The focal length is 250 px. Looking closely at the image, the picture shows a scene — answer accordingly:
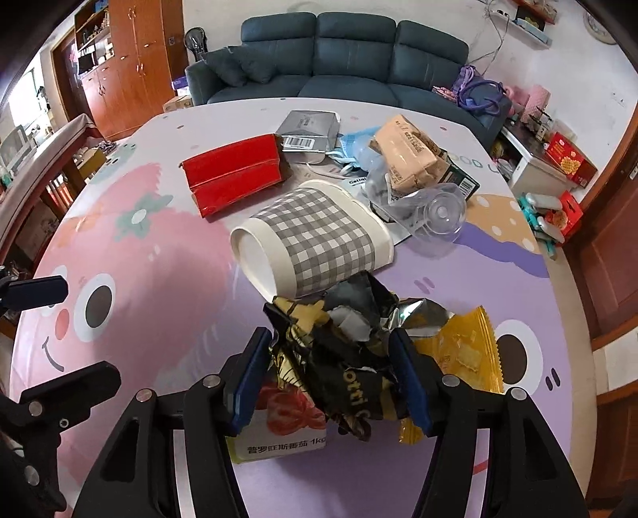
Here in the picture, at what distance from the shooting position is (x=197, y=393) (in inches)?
2.49

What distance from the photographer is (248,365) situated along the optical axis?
0.08 m

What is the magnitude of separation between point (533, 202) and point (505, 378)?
5.162 feet

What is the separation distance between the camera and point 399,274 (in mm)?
173

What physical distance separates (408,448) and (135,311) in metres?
0.20

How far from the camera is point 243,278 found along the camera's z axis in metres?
0.16

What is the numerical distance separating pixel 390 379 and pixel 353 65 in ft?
6.26

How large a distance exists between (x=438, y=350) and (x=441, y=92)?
1.90 metres

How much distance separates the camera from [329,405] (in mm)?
89

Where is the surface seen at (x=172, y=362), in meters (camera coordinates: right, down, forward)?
(-0.095, 0.056, 0.120)

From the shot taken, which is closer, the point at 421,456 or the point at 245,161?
the point at 421,456

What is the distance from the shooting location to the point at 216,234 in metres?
0.18

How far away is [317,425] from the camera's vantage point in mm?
90

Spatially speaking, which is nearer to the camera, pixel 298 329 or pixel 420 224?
pixel 298 329

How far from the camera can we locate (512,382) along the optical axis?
0.13 meters

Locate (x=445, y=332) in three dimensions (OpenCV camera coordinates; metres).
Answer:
(0.071, 0.037, 0.132)

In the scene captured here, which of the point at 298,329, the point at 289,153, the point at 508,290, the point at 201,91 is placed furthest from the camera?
the point at 201,91
